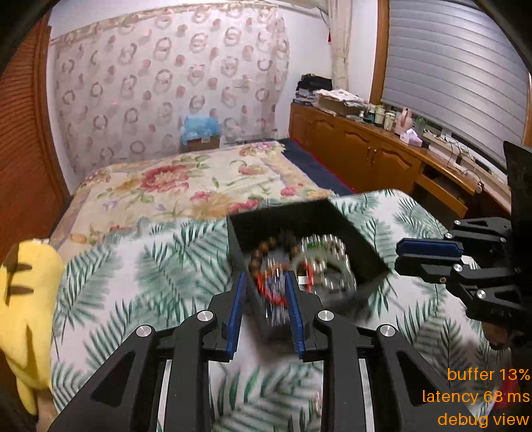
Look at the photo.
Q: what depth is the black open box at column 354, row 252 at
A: Close to 8.4 inches.
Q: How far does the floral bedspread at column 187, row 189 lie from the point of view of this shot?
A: 34.2 inches.
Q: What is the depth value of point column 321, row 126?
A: I'd estimate 65.3 inches.
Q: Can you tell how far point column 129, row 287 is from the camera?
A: 7.5 inches.
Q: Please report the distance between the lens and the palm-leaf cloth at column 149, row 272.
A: 8.3 inches from the camera.
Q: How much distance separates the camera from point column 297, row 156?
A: It's 47.9 inches away.
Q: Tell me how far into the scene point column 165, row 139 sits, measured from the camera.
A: Somewhere near 64.3 inches.
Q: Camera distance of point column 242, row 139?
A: It's 77.1 inches away.
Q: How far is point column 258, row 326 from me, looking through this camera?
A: Point column 258, row 326 sits about 6.5 inches away.
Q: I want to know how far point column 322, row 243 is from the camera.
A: Around 9.6 inches.
